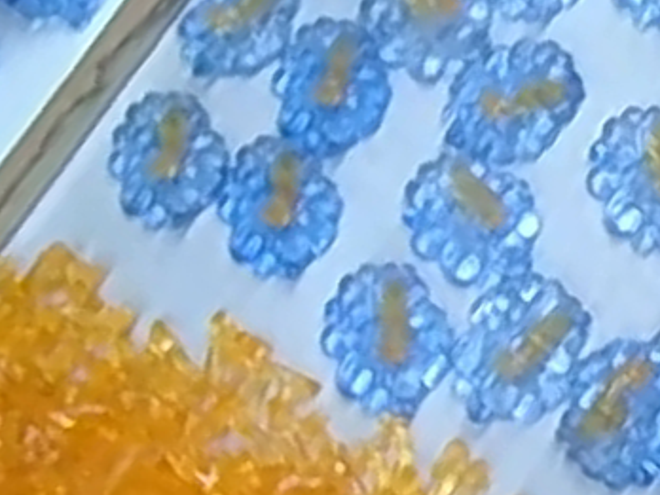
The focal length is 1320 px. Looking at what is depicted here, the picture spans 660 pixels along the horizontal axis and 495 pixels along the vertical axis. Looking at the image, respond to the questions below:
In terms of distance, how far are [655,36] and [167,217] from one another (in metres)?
0.14

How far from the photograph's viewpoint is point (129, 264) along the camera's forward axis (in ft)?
1.17

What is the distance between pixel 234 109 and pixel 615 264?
0.366 ft

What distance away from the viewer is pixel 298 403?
0.33 metres

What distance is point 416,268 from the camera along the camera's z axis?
1.106 ft

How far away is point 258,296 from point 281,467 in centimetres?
4.7

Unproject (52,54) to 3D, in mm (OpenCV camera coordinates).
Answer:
(-73, -51, 361)

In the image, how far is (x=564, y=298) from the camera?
322 mm

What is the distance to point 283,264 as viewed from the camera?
0.35 meters

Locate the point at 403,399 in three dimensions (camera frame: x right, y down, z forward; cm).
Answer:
(1.8, 3.7, 32.8)

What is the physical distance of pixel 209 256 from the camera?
0.35 metres

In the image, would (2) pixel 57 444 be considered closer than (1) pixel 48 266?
Yes

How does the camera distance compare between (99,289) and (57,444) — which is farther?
(99,289)

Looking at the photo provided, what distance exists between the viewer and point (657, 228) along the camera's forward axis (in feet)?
1.06

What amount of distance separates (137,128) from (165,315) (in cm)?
5.3

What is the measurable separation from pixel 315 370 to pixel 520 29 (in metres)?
0.10

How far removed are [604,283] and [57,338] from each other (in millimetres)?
139

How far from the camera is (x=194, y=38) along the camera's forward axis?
0.37 meters

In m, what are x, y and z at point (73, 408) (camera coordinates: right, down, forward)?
(-0.062, 0.039, 0.336)

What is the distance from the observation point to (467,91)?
34.6 centimetres
